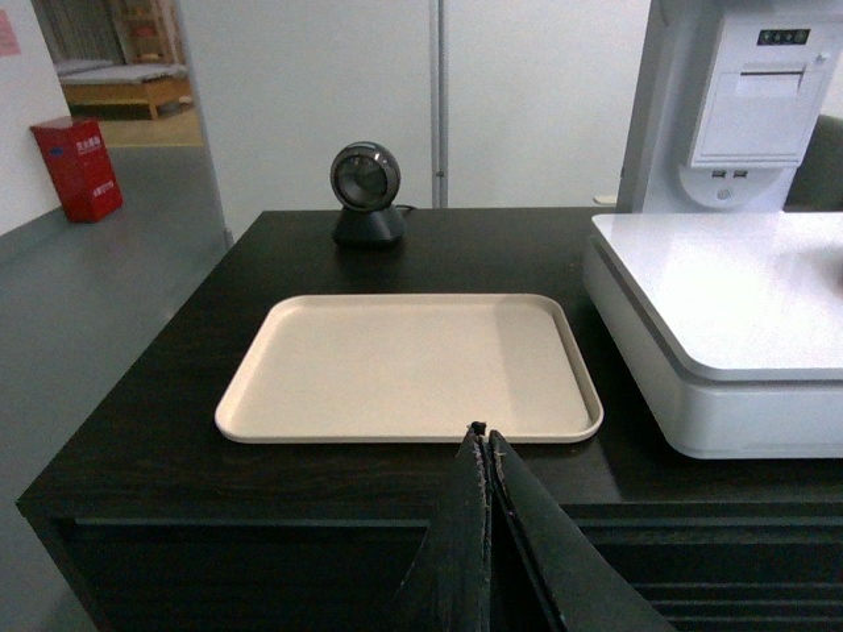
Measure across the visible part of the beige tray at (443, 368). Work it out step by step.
Physical span ≈ 30.4 cm
Edge pixels: (239, 368), (585, 368)
Span in pixels = 585 − 239 = 346 px
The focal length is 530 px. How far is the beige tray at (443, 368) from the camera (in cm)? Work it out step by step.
Depth = focal length × physical span ÷ span in pixels = 530 × 30.4 ÷ 346 = 46.6 cm
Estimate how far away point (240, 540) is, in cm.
37.3
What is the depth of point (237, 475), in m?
0.378
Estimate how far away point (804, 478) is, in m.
0.362
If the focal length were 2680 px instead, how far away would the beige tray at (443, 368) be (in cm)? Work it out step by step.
Depth = focal length × physical span ÷ span in pixels = 2680 × 30.4 ÷ 346 = 235.5 cm
